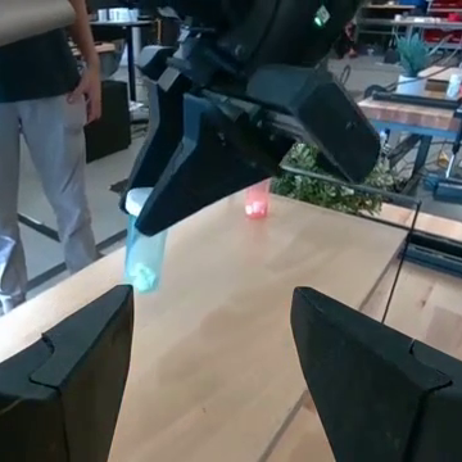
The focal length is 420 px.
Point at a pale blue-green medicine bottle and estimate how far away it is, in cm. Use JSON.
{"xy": [144, 245], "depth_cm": 23.2}
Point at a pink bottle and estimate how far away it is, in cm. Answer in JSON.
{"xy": [261, 198], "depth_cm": 41.4}
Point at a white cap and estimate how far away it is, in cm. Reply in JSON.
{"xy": [137, 194], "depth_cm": 23.1}
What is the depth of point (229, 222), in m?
0.414
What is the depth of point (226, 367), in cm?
25.1
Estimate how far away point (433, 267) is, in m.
0.591
